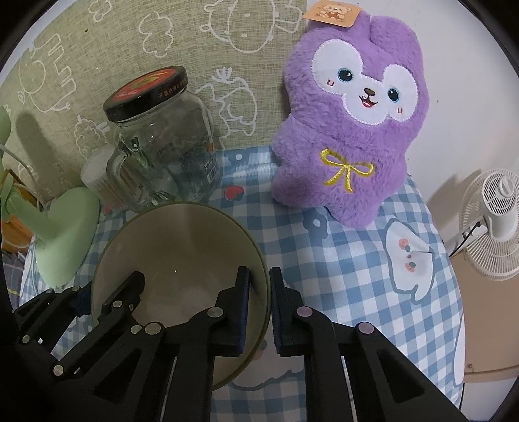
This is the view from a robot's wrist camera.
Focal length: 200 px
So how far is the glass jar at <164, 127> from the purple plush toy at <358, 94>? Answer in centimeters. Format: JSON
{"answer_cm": 14.2}
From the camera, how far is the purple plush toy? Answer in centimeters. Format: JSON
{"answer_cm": 10.8}
